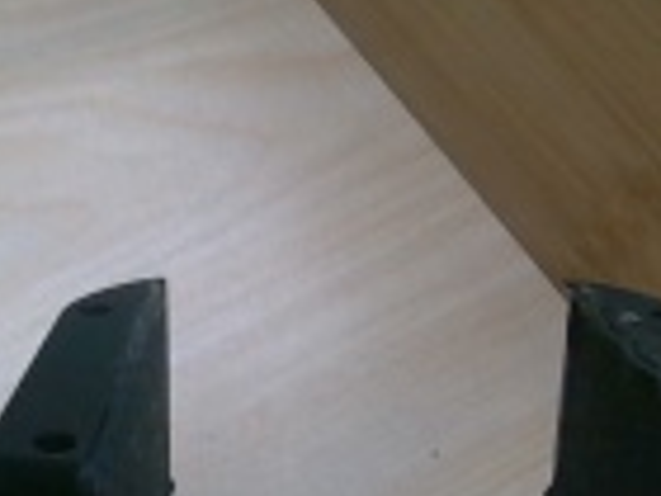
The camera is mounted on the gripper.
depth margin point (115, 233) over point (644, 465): 9.5 centimetres
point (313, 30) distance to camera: 22.0 centimetres
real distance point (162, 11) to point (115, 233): 5.8 centimetres
